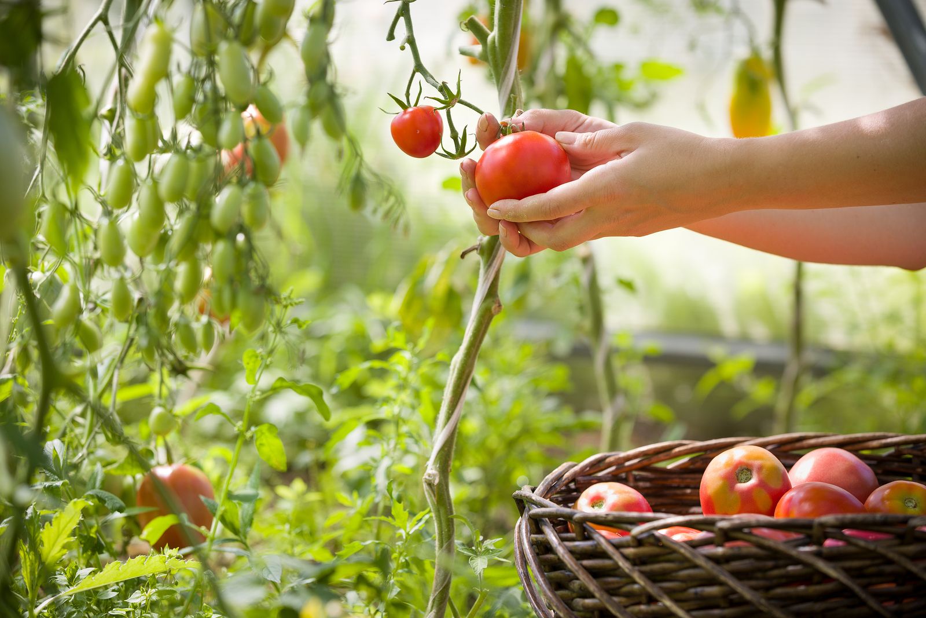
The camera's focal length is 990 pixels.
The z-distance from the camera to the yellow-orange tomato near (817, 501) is 73.8 cm.
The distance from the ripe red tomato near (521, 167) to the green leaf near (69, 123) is 33.8 cm.
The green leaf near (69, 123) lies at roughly 54.7 cm from the camera.
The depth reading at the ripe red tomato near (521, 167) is 75.9 cm.
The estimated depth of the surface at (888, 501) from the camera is 75.5 cm.
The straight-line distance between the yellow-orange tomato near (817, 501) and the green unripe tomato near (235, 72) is 51.6 cm.
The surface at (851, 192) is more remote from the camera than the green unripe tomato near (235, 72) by 13.7 cm.
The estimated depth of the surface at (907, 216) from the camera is 96.8 cm.
